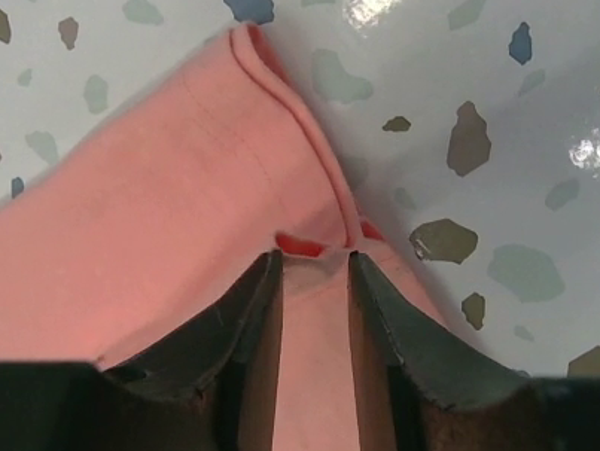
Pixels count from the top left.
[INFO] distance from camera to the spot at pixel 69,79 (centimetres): 21.4
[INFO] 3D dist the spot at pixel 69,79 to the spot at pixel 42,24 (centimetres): 2.1
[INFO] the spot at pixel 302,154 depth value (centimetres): 18.8
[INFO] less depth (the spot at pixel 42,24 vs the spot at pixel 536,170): spot at pixel 536,170
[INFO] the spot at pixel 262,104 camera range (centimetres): 18.7
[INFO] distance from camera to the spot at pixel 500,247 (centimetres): 18.3
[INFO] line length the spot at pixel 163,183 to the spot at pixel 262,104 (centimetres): 5.0
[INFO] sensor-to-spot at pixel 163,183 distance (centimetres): 21.0
